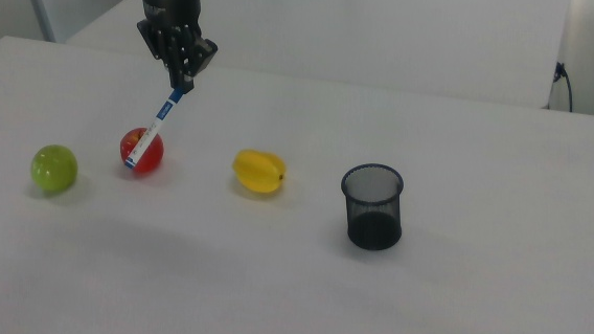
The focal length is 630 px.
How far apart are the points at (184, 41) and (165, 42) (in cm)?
3.8
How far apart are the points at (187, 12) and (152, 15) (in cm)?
4.6
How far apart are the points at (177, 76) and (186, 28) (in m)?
0.112
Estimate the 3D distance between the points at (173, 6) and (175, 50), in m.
0.079
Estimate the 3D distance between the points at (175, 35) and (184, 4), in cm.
5.5
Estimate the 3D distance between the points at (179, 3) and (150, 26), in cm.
10.7
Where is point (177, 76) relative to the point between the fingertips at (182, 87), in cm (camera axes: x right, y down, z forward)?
-0.7, -1.5, -0.7
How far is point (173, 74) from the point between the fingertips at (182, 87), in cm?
2.7
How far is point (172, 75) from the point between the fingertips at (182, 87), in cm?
2.7
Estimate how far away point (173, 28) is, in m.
0.851
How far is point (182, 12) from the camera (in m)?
0.812
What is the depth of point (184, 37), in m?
0.844
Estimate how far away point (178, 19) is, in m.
0.816
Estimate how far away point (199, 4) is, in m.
0.835
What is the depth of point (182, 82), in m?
0.905
